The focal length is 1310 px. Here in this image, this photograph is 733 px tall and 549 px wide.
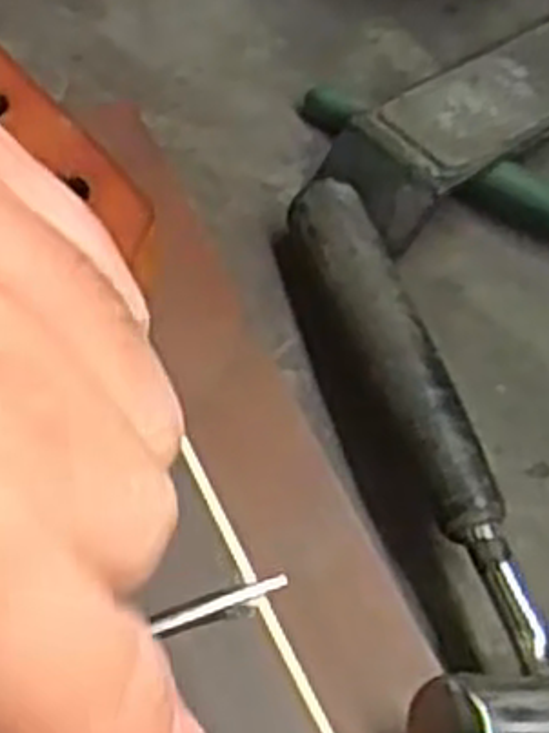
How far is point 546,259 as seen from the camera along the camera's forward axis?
1.306 ft

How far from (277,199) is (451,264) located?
0.056 m

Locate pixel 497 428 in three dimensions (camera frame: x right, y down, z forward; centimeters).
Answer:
(6.0, 1.7, 36.6)

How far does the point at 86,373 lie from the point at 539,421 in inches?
9.32

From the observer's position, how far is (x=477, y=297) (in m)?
0.390

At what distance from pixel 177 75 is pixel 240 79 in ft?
0.068

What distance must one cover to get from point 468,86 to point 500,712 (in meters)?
0.205

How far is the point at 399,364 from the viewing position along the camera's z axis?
0.339 metres

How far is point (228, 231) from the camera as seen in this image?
39.4 cm

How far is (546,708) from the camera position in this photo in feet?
0.920

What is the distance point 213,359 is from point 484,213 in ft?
0.363

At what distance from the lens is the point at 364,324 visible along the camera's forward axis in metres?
0.346

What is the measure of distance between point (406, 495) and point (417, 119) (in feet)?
0.390

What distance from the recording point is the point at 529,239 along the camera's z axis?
0.401 m

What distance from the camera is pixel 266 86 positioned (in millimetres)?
424

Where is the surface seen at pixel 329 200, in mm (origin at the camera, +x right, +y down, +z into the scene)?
(15, -47, 373)

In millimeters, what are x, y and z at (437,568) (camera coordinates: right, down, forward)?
(41, 51, 341)

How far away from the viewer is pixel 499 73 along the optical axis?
413mm

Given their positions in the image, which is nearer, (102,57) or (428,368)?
(428,368)
